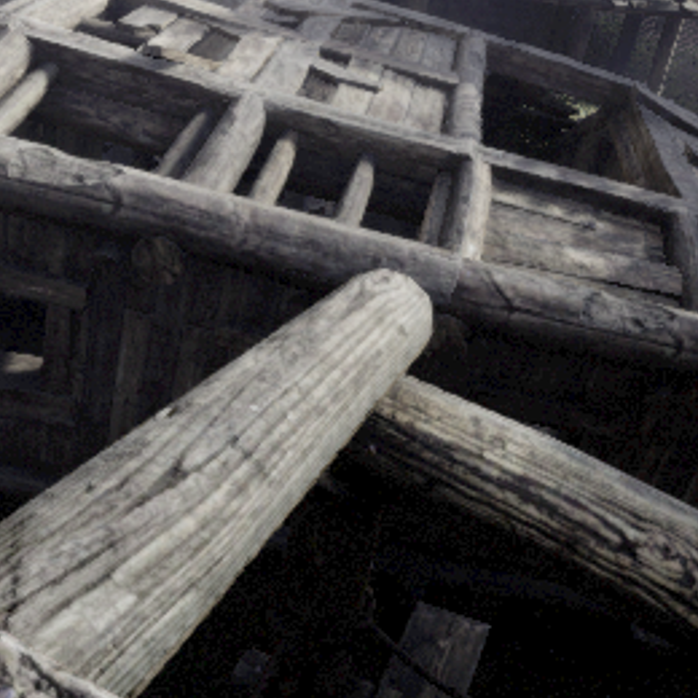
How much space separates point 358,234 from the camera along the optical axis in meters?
6.66

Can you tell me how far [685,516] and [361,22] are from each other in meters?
9.71

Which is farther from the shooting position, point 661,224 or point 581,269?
point 661,224

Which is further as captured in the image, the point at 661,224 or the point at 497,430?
the point at 661,224

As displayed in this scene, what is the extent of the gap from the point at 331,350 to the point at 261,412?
1.69ft

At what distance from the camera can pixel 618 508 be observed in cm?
322

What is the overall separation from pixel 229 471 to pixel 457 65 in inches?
385

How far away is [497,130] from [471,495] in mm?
15361

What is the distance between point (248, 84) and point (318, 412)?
22.0 feet

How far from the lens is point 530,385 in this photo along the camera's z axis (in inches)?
274

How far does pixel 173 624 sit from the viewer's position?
1734mm

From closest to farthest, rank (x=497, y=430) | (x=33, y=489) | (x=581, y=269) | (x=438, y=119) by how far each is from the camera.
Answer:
(x=497, y=430) → (x=581, y=269) → (x=33, y=489) → (x=438, y=119)

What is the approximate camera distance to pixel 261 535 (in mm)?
2063

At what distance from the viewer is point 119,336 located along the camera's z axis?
24.0 ft

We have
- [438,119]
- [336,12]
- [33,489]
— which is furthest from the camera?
[336,12]

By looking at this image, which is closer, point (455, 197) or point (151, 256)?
point (151, 256)

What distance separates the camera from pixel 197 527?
5.93 ft

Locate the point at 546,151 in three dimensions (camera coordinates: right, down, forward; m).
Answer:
(4.04, -4.02, 16.74)

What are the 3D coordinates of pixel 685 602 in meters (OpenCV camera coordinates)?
(1.27, 0.94, 3.12)

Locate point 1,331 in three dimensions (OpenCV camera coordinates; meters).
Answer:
(-3.59, -0.23, 9.73)

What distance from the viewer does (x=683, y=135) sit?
10.5m

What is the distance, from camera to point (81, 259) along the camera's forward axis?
22.8 feet

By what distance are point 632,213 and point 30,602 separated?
768 cm
